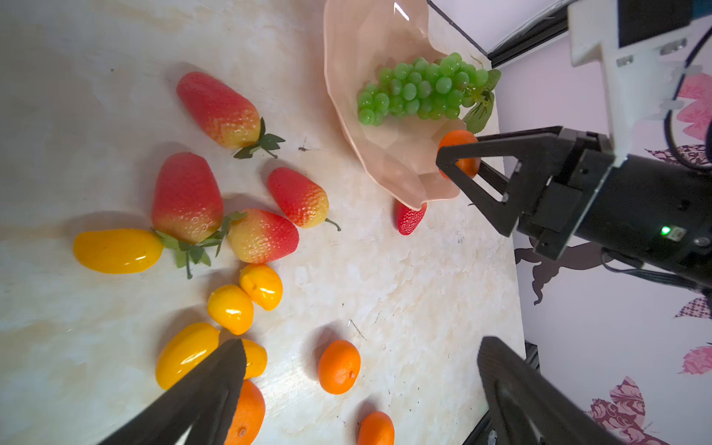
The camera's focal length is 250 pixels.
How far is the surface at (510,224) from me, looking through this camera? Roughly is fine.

The surface at (510,224) sits about 174 millimeters away.

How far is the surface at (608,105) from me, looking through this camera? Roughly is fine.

The surface at (608,105) sits about 145 millimeters away.

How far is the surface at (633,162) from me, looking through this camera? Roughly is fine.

The surface at (633,162) sits about 148 millimeters away.

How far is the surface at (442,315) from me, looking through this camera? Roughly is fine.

The surface at (442,315) sits about 386 millimeters away.

